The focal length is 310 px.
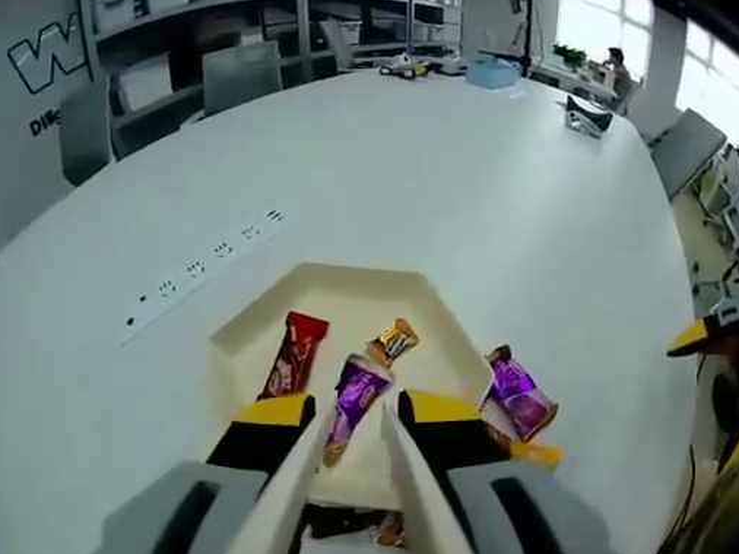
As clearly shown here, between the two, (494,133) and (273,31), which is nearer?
(494,133)

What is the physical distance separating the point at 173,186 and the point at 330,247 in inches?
13.85

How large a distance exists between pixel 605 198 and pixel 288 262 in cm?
56.8

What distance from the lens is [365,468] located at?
189 millimetres

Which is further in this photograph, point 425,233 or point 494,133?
point 494,133

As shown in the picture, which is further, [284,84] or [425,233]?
[284,84]

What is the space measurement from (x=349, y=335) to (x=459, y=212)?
23.3 cm

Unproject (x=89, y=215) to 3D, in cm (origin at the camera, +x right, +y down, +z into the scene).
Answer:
(-55.3, -11.1, 41.4)

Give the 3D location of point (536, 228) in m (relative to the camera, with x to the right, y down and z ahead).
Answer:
(0.231, -0.062, 0.376)

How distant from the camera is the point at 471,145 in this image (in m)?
0.552

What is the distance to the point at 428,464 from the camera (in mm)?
65

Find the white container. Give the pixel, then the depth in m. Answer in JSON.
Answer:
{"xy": [390, 298], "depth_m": 0.284}

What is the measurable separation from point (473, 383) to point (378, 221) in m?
0.232

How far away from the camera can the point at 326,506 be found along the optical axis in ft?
0.553

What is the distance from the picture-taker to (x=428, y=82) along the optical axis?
0.946m

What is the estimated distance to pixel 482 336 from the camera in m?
0.269

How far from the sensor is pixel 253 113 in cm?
71.3

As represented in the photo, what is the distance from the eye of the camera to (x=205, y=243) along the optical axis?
0.353 meters

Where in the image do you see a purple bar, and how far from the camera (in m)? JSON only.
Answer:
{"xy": [357, 401], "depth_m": 0.208}
